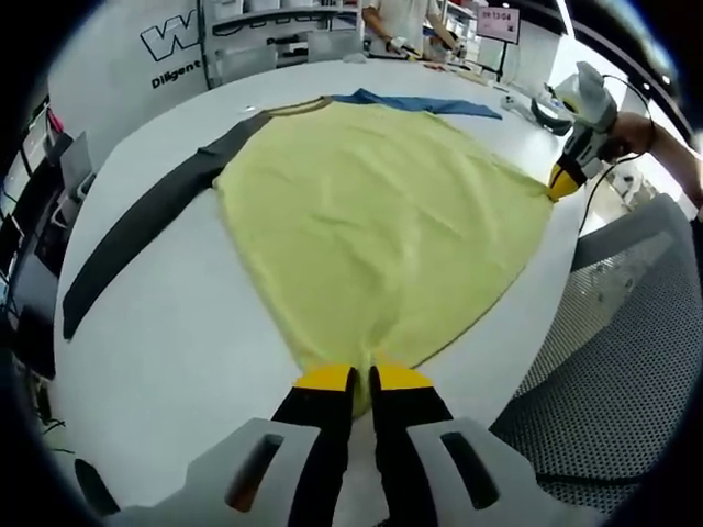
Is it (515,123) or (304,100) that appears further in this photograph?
(515,123)

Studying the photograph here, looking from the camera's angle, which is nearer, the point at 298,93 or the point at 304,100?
the point at 304,100

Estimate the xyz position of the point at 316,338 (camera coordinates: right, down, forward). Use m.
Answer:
(-0.024, 0.044, 0.131)

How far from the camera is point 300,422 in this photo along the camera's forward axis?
0.205ft

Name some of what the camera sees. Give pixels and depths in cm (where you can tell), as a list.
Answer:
- grey mesh chair (615, 340)
- white table (165, 351): 11.6 cm
- yellow shirt (379, 209): 19.0 cm

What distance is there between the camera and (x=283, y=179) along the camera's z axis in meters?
0.211

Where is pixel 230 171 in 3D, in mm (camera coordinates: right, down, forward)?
(-140, -100, 216)

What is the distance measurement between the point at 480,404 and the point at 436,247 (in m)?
0.117

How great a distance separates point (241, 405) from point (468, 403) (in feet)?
0.442

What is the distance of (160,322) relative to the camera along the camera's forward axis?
128mm

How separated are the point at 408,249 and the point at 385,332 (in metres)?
0.064

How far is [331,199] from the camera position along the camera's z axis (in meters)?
0.195

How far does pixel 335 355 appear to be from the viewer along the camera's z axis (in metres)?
0.125

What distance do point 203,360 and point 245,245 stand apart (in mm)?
93

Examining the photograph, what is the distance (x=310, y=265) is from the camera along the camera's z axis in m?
0.158

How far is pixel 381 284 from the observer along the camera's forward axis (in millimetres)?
151

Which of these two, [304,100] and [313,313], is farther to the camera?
[304,100]

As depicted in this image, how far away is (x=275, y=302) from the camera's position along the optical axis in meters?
0.143
